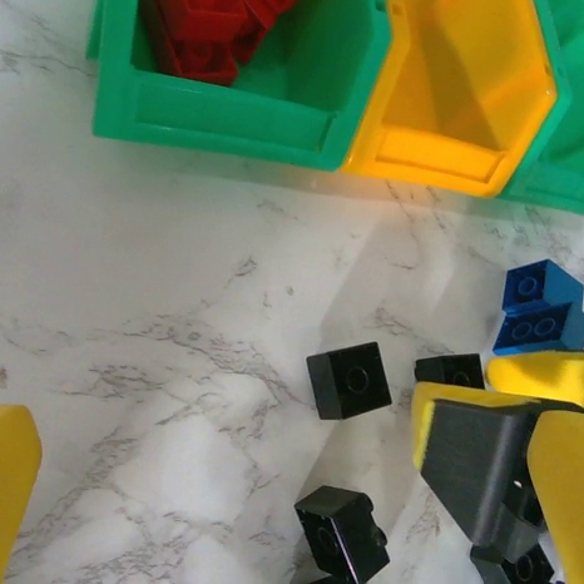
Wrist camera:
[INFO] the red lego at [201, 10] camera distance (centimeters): 21
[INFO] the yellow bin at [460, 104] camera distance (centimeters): 33
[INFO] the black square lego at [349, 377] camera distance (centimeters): 23
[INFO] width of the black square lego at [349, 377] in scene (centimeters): 4
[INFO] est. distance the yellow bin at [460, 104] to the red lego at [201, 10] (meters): 0.20
